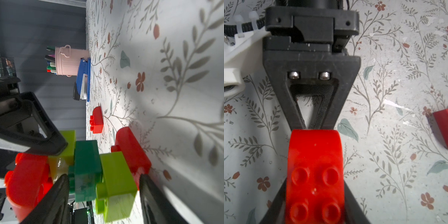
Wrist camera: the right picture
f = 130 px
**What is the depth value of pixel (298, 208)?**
Along the camera's viewing axis, pixel (298, 208) is 0.061 m out.

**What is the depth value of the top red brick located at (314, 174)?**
Along the camera's viewing axis, the top red brick located at (314, 174) is 0.069 m out.

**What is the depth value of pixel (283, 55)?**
Along the camera's viewing axis, pixel (283, 55) is 0.084 m out.

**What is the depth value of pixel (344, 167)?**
Along the camera's viewing axis, pixel (344, 167) is 0.166 m out.

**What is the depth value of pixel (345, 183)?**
Along the camera's viewing axis, pixel (345, 183) is 0.088 m out.

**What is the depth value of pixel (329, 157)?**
Along the camera's viewing axis, pixel (329, 157) is 0.074 m out.

